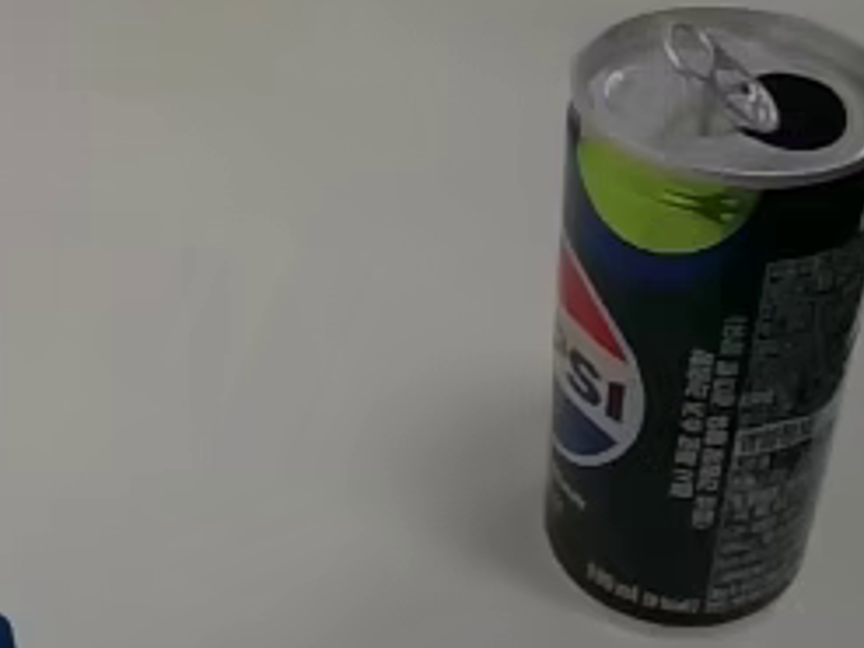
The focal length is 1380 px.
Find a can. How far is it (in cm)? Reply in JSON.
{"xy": [722, 313], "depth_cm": 21.1}
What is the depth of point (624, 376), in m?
0.225
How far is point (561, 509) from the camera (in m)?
0.258
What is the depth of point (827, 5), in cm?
46.3
